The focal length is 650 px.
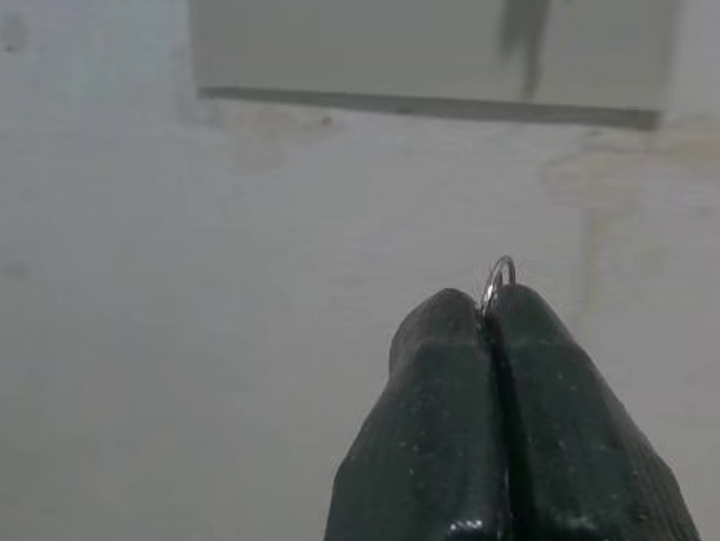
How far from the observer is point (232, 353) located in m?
0.539

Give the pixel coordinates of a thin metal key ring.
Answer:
(498,279)

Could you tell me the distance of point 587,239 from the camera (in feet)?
1.348

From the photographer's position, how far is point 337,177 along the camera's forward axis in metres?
0.453

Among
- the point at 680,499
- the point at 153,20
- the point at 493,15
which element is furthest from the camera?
the point at 153,20

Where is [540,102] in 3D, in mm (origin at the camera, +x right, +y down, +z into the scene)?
(108, -101, 389)

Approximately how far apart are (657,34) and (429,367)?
35.4 centimetres

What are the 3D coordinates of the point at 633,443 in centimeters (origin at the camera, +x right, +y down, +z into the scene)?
(2.8, 1.8, 6.4)

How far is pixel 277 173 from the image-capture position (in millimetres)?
467

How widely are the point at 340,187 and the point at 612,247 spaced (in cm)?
18.5

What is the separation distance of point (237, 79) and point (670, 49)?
0.891 feet

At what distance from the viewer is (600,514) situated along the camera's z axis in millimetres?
56

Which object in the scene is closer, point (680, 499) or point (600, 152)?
point (680, 499)

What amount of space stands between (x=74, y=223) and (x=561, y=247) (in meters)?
0.379

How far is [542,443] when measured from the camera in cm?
6.3

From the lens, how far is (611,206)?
1.308 ft

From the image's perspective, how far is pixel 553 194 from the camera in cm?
40.8

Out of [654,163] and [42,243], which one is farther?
[42,243]
